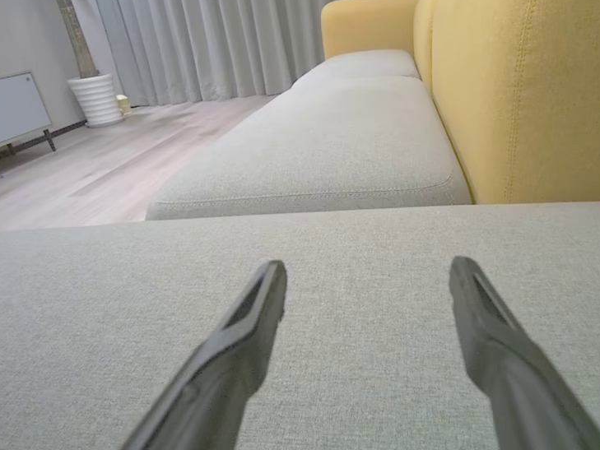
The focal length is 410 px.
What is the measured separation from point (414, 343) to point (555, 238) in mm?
195

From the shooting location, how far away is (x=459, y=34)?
2.697 feet

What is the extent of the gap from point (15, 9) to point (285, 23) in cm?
193.5

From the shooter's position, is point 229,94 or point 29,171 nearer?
point 29,171

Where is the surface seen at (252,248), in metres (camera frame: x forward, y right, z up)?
(0.414, -0.046, -0.023)

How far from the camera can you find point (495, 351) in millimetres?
74

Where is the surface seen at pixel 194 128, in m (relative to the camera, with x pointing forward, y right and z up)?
(2.949, -0.711, 0.661)

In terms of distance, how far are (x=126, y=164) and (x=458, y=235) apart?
87.68 inches

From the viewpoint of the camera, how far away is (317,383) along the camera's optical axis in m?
0.244

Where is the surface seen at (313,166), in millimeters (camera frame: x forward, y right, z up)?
(702, 24, 100)

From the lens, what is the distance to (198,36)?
383.6 centimetres

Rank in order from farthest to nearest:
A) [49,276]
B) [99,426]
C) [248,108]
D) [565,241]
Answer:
[248,108]
[49,276]
[565,241]
[99,426]

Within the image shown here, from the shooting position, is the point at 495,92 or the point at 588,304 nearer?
the point at 588,304

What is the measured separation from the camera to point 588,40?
0.427 metres

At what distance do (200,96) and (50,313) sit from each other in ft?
13.124

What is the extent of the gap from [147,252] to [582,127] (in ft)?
1.751

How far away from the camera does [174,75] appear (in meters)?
4.041

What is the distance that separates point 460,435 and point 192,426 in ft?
0.598

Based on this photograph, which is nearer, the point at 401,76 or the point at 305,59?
the point at 401,76

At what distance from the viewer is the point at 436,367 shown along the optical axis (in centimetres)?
23.6

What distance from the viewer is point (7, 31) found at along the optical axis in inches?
118.61

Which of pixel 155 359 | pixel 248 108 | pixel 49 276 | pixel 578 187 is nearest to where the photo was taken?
pixel 155 359

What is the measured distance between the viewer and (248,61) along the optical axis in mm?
3834
